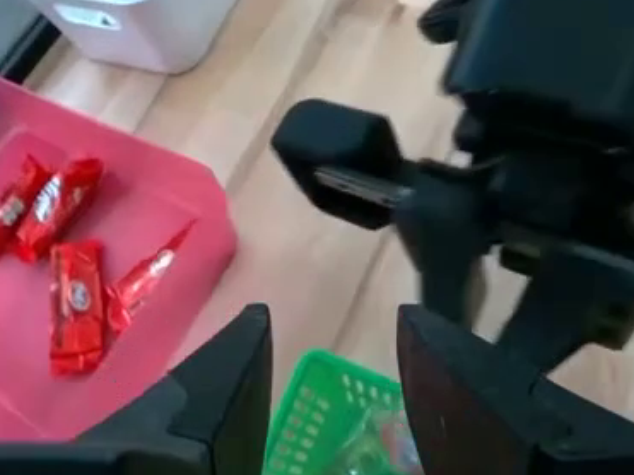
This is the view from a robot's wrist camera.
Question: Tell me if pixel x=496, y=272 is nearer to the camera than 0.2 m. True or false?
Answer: false

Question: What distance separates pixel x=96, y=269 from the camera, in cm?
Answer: approximately 35.3 cm

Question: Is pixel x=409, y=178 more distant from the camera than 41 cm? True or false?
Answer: false

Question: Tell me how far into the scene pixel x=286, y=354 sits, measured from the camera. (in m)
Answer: approximately 0.320 m

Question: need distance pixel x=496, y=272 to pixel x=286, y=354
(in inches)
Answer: approximately 5.0 in

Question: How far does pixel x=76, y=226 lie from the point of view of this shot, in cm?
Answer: approximately 38.4 cm

